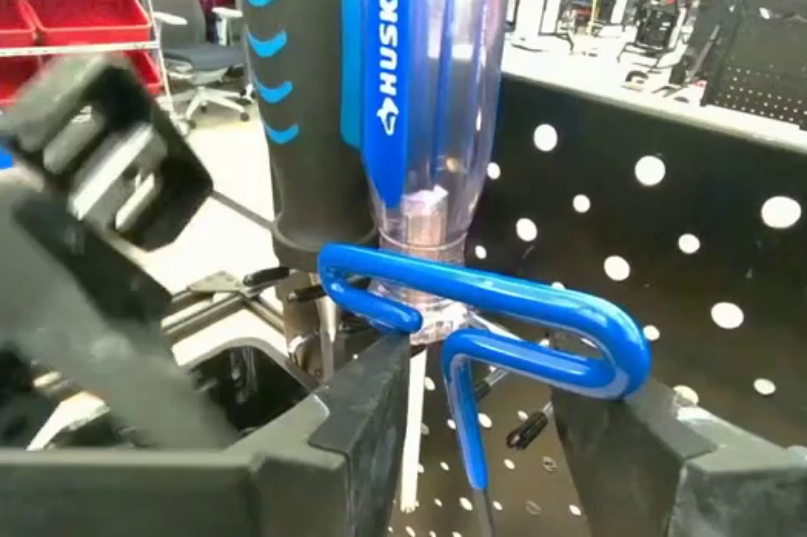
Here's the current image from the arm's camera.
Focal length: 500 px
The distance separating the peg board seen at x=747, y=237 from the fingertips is eight centimetres.
